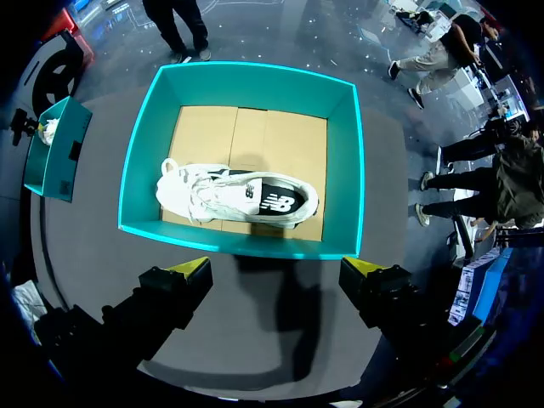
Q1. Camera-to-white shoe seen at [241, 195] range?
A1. 25.8 centimetres

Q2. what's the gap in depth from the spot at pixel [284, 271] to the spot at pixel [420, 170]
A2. 102.3 centimetres

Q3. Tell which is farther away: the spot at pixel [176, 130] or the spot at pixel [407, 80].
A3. The spot at pixel [407, 80]

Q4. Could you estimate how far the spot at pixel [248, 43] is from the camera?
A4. 126.0 centimetres

